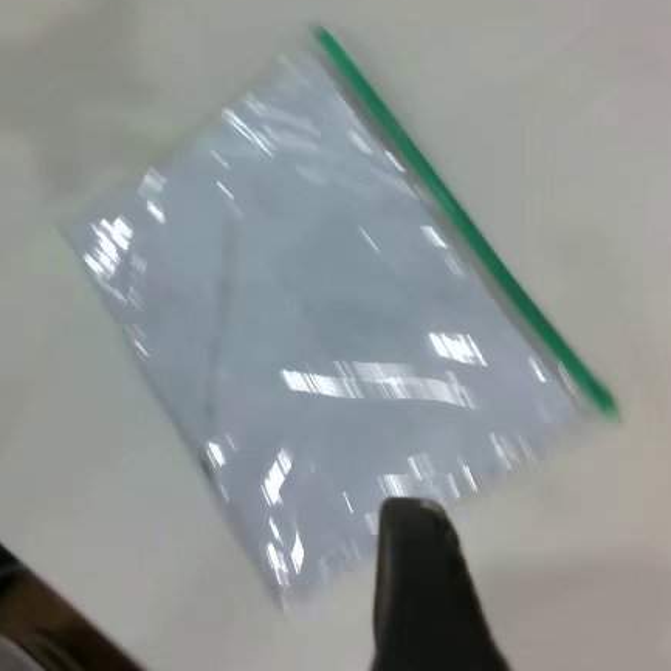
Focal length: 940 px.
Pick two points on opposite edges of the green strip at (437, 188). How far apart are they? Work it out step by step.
Real span ≈ 32.5 cm
Edges: (314, 30), (613, 414)
Span in pixels = √((613 - 314)² + (414 - 30)²) = 487 px
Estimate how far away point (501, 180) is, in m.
0.604
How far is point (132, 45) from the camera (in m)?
0.707
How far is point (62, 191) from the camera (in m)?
0.690
